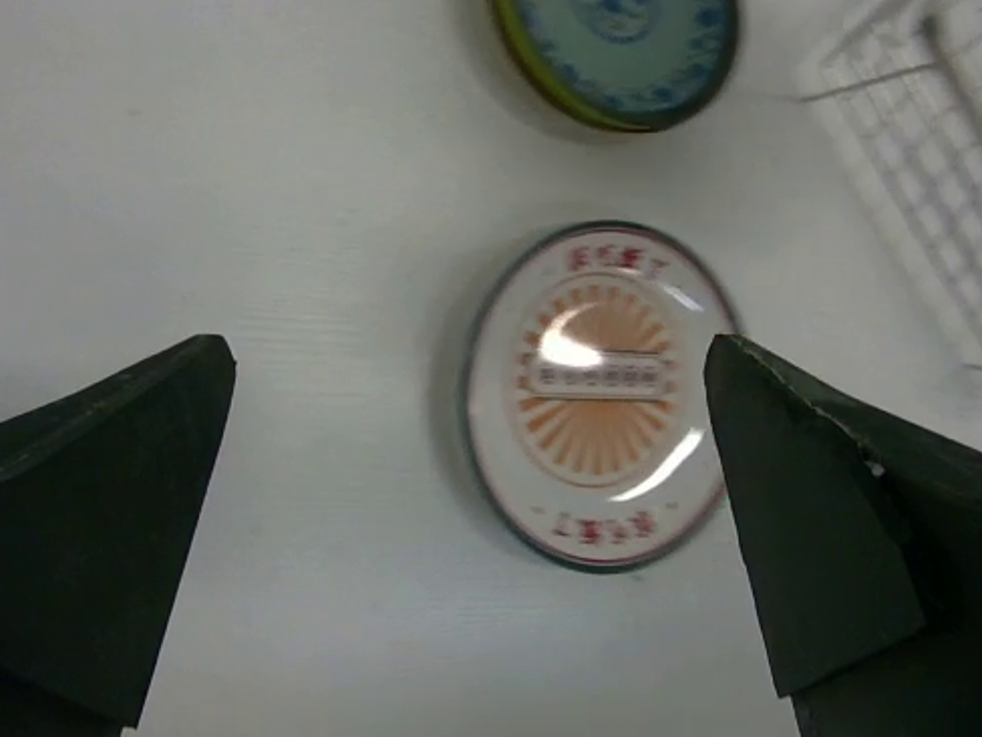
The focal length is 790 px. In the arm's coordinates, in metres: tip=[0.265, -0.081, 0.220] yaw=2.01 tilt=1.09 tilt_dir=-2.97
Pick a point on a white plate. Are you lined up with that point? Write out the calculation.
White plate: at (584, 409)
Spot straight below the gripper: (256, 365)
Gap right in the picture ~ 0.165 m
Gap up in the picture ~ -0.022 m
Picture right, in the arm's axes = (cos(yaw), sin(yaw)) = (cos(2.01), sin(2.01)) = (-0.425, 0.905)
Picture up, in the arm's axes = (-sin(yaw), cos(yaw)) = (-0.905, -0.425)
Move = gap right * picture right + gap up * picture up = 0.165 * (-0.425, 0.905) + (-0.022) * (-0.905, -0.425) = (-0.050, 0.159) m
New position = tip + move = (0.265, -0.081) + (-0.050, 0.159) = (0.215, 0.078) m
Length of the move = sqrt((-0.050)**2 + 0.159**2) = 0.167 m
Lined up (within 0.02 m)? 0.167 >= 0.02, so no
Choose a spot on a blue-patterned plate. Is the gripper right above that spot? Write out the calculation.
Blue-patterned plate: at (616, 7)
Spot straight below the gripper: (256, 365)
Gap right in the picture ~ 0.172 m
Gap up in the picture ~ 0.190 m
Picture right, in the arm's axes = (cos(yaw), sin(yaw)) = (cos(2.01), sin(2.01)) = (-0.425, 0.905)
Picture up, in the arm's axes = (-sin(yaw), cos(yaw)) = (-0.905, -0.425)
Move = gap right * picture right + gap up * picture up = 0.172 * (-0.425, 0.905) + 0.190 * (-0.905, -0.425) = (-0.245, 0.075) m
New position = tip + move = (0.265, -0.081) + (-0.245, 0.075) = (0.020, -0.006) m
Length of the move = sqrt((-0.245)**2 + 0.075**2) = 0.256 m
Lined up (within 0.02 m)? 0.256 >= 0.02, so no
